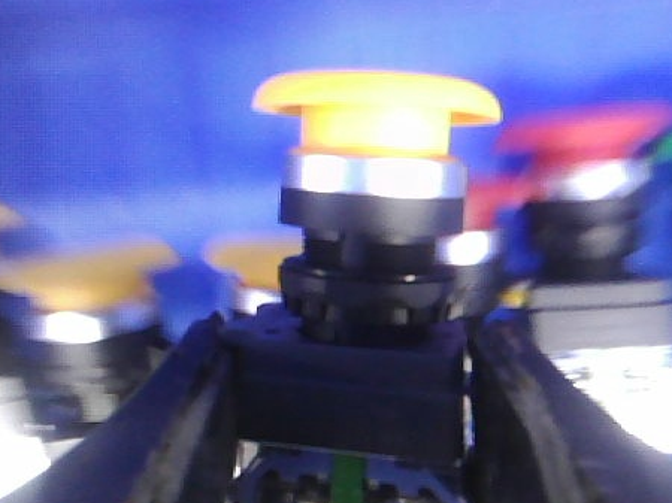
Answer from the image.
Q: Estimate the distance from the camera to point (414, 135).
A: 109 mm
Q: Tell me which of point (133, 275) and point (314, 91) sits nearer to the lens.
A: Point (314, 91)
Q: i need the depth for the yellow button at pixel (374, 121)
A: 108 mm
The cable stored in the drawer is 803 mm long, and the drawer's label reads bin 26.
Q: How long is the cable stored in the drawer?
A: The cable stored in the drawer is 803 mm long.
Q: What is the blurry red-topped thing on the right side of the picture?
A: A red push button
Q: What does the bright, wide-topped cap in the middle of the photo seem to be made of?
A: It seems to be made of smooth, glossy plastic.
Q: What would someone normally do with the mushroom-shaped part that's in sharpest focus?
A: It is normally pressed to operate a switch or control.
